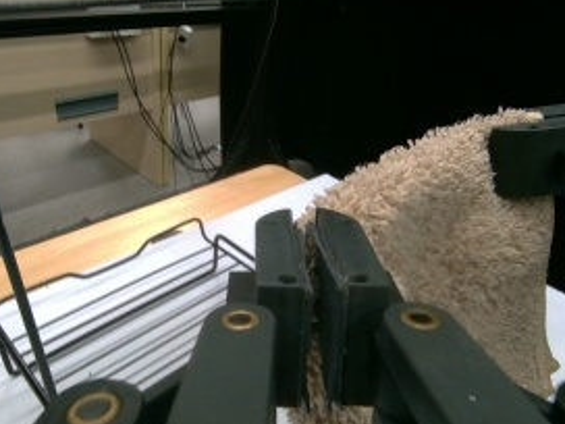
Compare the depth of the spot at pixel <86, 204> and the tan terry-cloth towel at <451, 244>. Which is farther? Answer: the spot at pixel <86, 204>
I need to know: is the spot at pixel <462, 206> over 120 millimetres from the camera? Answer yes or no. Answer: yes
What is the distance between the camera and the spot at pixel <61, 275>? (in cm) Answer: 41.1 centimetres
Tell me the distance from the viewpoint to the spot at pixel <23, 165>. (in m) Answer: 1.780 metres
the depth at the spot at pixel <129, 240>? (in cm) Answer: 50.3 centimetres
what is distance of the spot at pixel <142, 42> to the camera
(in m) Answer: 1.475 metres
